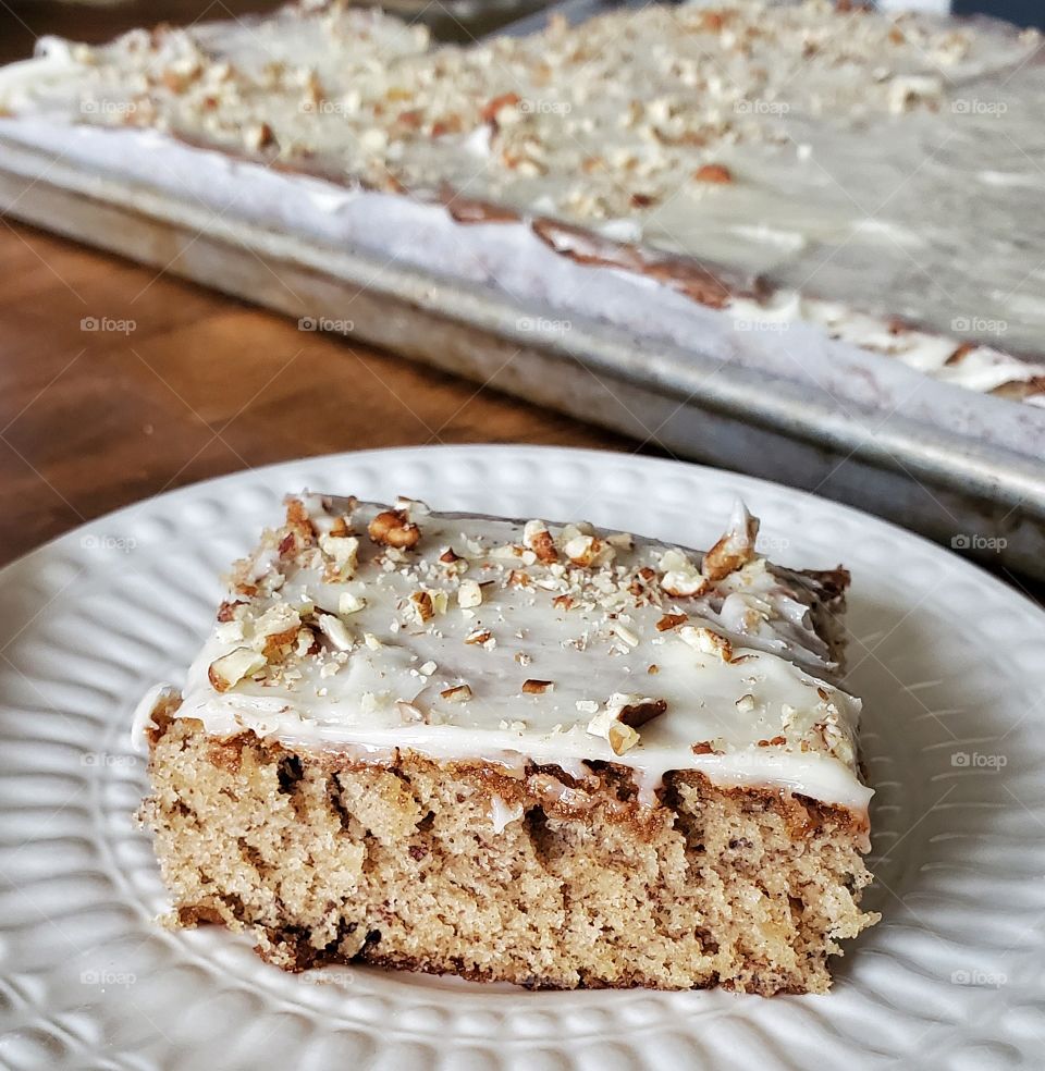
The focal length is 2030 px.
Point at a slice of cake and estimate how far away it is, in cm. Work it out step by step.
Position in the image: (516, 755)
Opposite edges: (135, 723), (870, 793)
Span in the image = sqrt((870 - 135)^2 + (793 - 723)^2) = 738 px
Real span: about 8.0 cm
Depth = focal length * real span / span in the image = 2030 * 8.0 / 738 = 22.0 cm
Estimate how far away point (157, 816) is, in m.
0.224
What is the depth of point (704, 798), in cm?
21.3
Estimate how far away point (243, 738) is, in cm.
21.7
